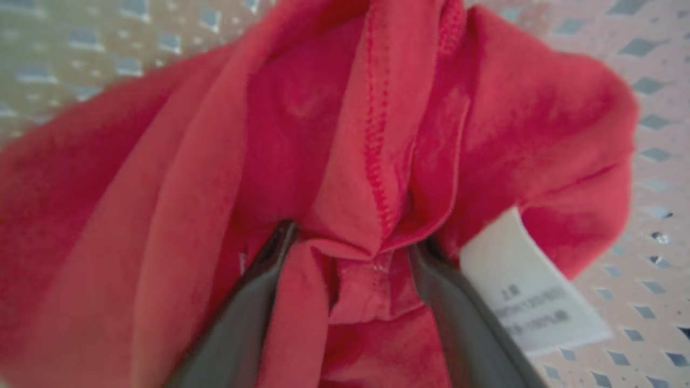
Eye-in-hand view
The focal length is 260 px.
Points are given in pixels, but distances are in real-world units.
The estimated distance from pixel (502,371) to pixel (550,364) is 10.0 cm.
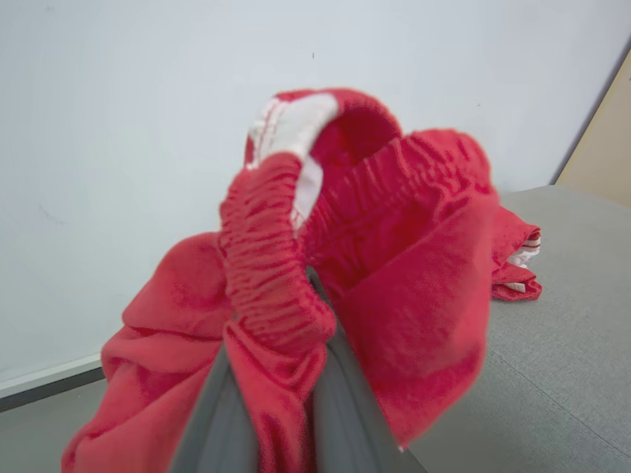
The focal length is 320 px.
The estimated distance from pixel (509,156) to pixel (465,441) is 100.7 cm.
